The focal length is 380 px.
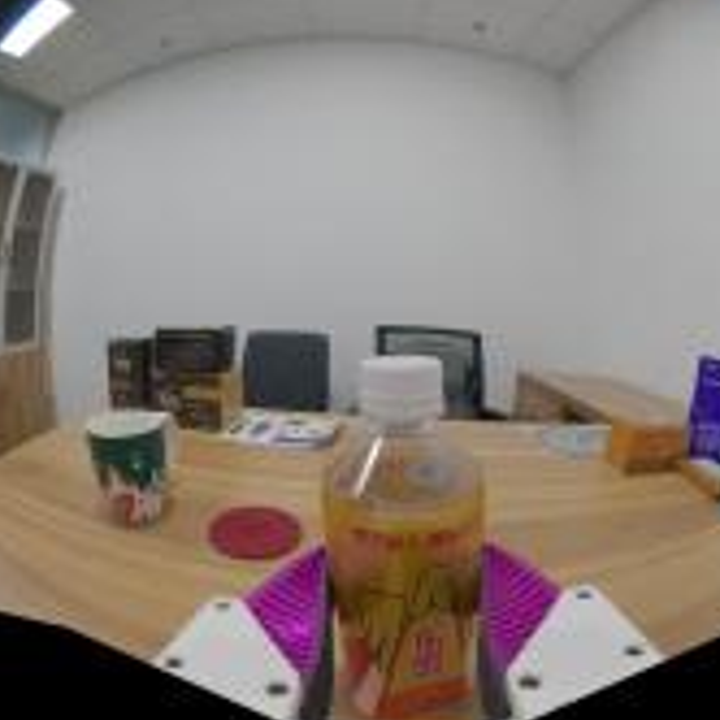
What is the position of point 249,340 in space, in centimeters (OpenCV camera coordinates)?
(-47.1, -8.8, 156.4)

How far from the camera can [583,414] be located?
0.937 metres

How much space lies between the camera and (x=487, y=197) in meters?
1.683

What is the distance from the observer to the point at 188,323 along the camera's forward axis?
1.761m

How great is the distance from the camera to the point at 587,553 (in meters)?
0.275

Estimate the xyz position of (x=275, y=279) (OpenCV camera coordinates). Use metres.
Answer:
(-0.404, -0.380, 1.737)

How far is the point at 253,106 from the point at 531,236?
161.8 centimetres

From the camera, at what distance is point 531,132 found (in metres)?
1.629

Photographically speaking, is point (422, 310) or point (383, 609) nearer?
point (383, 609)

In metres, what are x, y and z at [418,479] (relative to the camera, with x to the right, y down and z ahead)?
(0.016, 0.034, 0.102)

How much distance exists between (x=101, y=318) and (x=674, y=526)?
7.824 ft

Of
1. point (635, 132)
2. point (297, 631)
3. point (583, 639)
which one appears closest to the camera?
point (583, 639)

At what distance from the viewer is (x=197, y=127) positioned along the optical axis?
162.2 centimetres

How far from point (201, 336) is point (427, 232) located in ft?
4.574

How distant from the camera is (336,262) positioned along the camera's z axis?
67.98 inches

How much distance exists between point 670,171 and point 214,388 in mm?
1670

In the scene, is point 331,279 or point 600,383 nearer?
point 600,383

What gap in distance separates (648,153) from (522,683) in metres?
1.806

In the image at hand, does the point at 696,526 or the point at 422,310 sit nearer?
the point at 696,526

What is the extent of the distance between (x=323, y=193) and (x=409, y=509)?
1807 millimetres

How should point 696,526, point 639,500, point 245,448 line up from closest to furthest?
point 696,526 → point 639,500 → point 245,448

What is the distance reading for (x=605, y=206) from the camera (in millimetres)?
1444

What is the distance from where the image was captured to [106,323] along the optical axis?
175.6 cm
